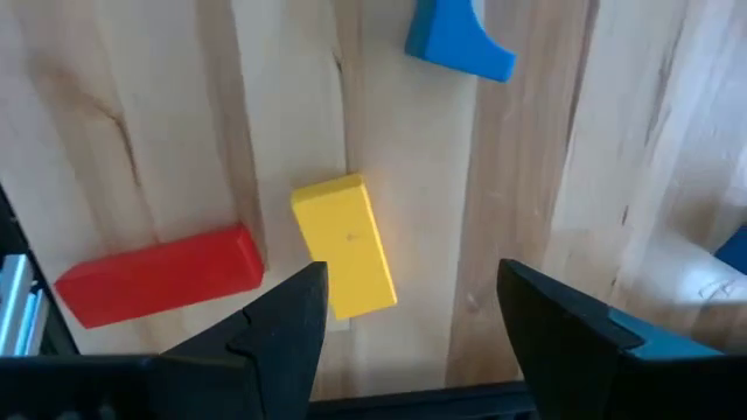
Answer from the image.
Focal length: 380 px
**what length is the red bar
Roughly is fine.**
Estimated 8 centimetres.

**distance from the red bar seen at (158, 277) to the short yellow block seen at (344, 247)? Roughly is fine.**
I'd say 8 centimetres.

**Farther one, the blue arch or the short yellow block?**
It would be the short yellow block.

